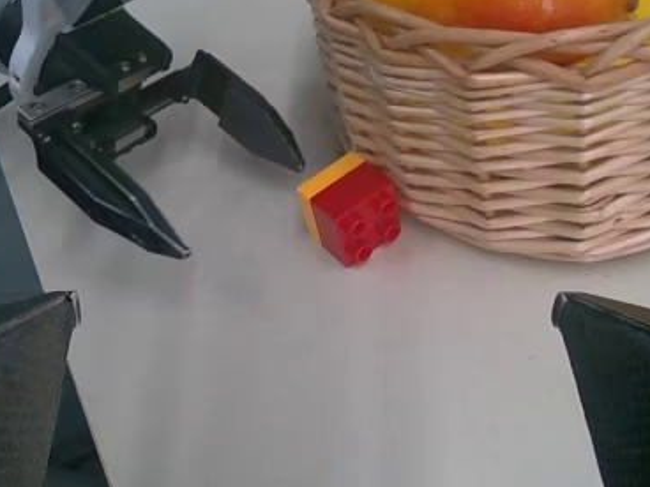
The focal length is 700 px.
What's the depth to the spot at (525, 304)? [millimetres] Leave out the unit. 273
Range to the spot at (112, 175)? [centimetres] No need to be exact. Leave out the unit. 27
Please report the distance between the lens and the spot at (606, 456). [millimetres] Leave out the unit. 90
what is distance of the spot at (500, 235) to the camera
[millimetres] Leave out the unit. 275
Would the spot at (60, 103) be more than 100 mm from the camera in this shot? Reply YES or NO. YES
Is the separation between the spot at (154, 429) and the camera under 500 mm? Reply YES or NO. YES
